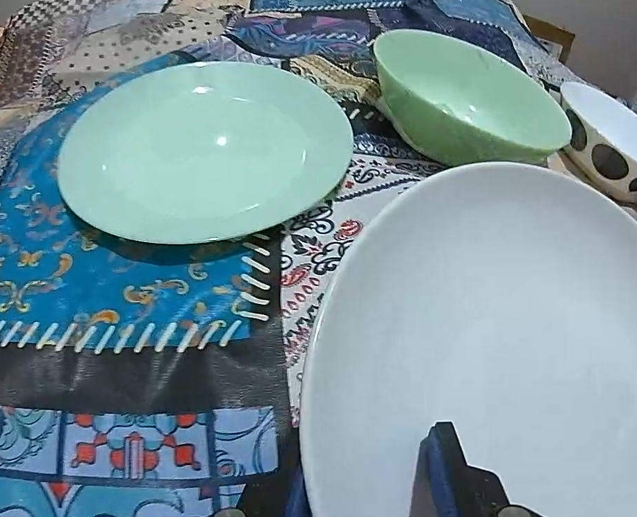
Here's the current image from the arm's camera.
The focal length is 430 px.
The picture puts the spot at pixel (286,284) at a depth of 20.0 centimetres.
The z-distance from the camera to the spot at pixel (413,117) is 24.0 centimetres.
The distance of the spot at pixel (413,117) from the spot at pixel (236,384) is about 17.7 centimetres.
